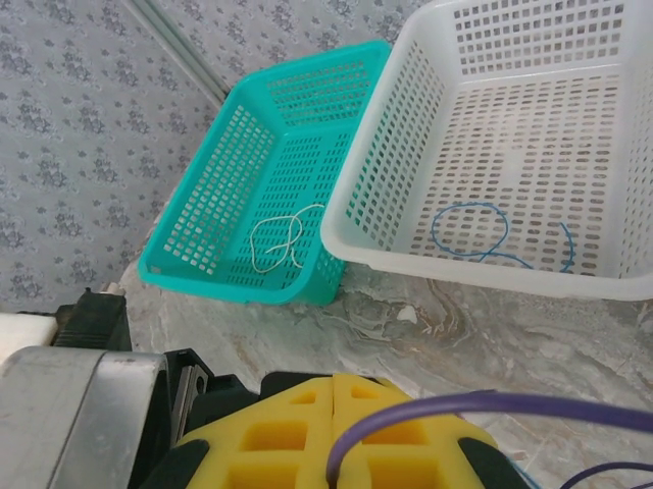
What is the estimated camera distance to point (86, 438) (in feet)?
0.185

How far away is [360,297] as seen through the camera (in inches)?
17.29

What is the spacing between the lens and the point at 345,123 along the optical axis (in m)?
0.589

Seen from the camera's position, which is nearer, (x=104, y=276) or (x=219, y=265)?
(x=219, y=265)

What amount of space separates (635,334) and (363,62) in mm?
410

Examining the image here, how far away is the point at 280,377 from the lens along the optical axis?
12.2 cm

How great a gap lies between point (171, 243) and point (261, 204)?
145 millimetres

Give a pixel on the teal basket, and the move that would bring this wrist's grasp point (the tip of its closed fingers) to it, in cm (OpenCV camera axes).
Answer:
[204,173], offset (-17.3, -13.5, 46.0)

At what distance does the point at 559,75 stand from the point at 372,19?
297 millimetres

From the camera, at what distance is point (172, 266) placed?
1.666 feet

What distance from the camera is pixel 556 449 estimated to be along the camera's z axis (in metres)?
0.293

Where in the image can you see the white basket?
[380,153]

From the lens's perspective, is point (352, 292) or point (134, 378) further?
point (352, 292)

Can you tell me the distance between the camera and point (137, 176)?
764 millimetres

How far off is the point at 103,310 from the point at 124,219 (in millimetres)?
759

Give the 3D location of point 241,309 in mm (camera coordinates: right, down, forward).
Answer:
(-112, 83, 515)

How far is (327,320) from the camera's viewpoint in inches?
17.53

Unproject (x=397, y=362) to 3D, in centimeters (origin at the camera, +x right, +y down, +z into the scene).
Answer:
(6.7, 11.3, 38.4)

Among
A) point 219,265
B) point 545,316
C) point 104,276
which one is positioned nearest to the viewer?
point 545,316
